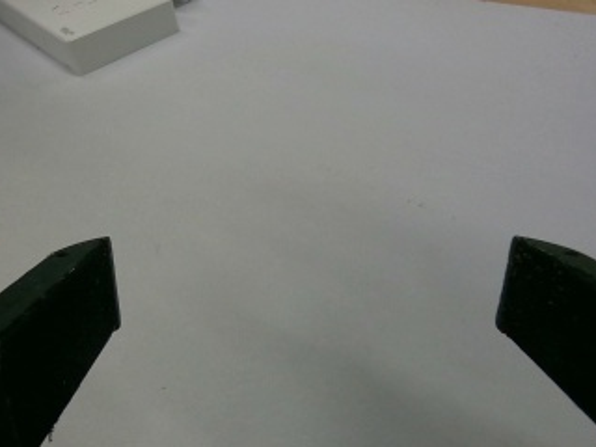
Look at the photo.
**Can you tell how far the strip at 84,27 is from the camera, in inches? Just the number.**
10.1

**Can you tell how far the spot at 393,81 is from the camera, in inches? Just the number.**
9.9

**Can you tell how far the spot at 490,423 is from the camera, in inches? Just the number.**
5.0

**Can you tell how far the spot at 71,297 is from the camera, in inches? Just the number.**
2.8

